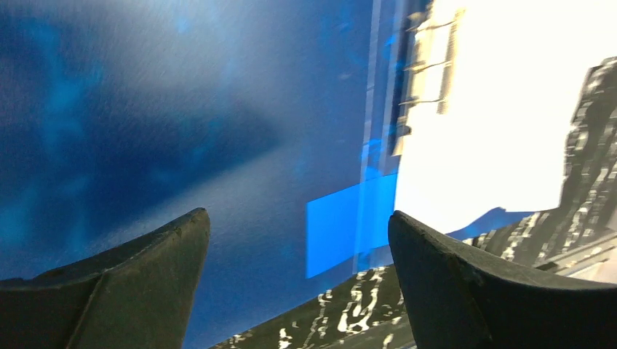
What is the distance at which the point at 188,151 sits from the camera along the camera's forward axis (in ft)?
0.585

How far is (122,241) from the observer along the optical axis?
183mm

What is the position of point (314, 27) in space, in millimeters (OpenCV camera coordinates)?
(7, -87, 180)

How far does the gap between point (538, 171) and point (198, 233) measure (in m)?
0.383

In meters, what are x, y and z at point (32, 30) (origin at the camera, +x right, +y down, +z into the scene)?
(-0.113, -0.062, 0.130)

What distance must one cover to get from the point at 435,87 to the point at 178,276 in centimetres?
21.7

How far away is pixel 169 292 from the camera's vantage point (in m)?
0.105

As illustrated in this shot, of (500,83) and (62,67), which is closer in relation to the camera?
(62,67)

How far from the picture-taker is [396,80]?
220 millimetres

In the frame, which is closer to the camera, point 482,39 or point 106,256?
point 106,256

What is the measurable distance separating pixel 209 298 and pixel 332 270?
10.3 cm

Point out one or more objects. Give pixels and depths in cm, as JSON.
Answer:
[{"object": "lighter blue square", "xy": [349, 226], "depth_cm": 25.8}]

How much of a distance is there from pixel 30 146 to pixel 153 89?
0.061m

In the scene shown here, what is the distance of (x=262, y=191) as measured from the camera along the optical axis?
0.689 ft

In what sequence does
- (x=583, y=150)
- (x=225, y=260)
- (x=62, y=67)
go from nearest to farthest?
(x=62, y=67) < (x=225, y=260) < (x=583, y=150)

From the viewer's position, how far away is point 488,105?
0.271m

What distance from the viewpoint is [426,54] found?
0.219 m

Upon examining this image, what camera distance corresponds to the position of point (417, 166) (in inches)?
10.35
